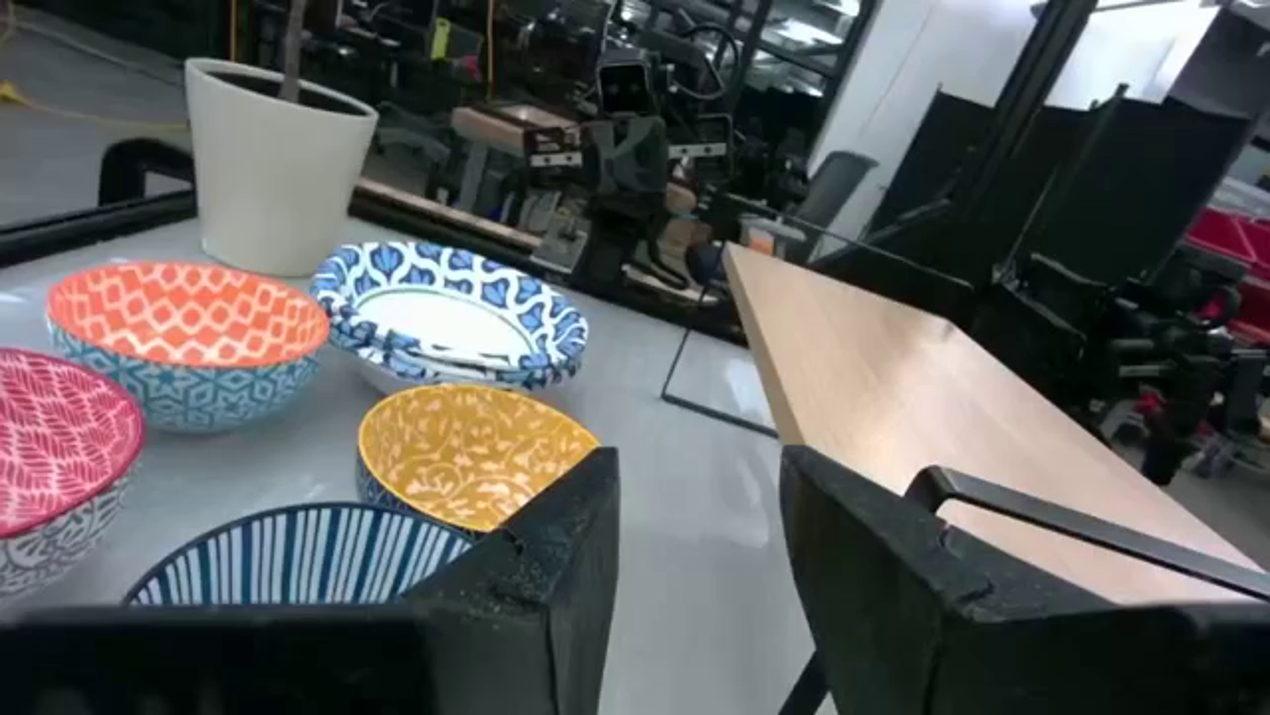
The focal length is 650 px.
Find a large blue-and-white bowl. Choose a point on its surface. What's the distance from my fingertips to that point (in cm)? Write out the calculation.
Where the fingertips would meet: at (700, 475), depth ≈ 11.0 cm
Large blue-and-white bowl: at (368, 271), depth ≈ 47.1 cm
Ahead = object depth − fingertip depth = 47.1 − 11.0 = 36.1 cm
Right of the fingertips ≈ -21.1 cm
Down from the fingertips ≈ -8.7 cm
Total distance = √(ahead² + right² + down²) = √(36.1² + (-21.1)² + (-8.7)²) = 42.7 cm
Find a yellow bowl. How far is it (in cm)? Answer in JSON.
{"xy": [465, 447], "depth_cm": 35.2}
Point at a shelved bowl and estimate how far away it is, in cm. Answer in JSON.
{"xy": [201, 334], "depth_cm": 36.7}
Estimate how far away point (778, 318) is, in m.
0.362
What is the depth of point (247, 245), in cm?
50.4
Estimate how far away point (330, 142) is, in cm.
48.3
